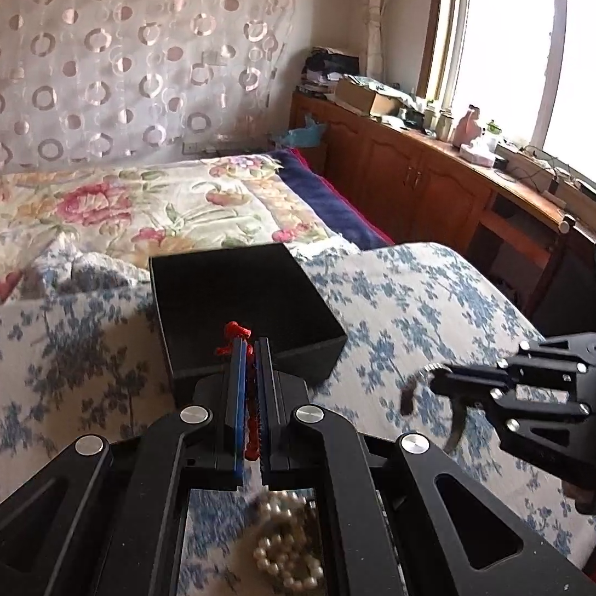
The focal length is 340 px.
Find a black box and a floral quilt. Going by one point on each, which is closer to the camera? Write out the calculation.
Black box: pixel (258, 288), depth: about 33.1 cm
Floral quilt: pixel (127, 216), depth: about 99.1 cm
Comparison: 33.1 < 99.1
Answer: black box
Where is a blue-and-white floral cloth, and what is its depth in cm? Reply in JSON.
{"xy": [33, 374], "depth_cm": 23.0}
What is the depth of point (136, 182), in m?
1.179
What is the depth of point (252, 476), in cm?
19.5
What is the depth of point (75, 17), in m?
1.276
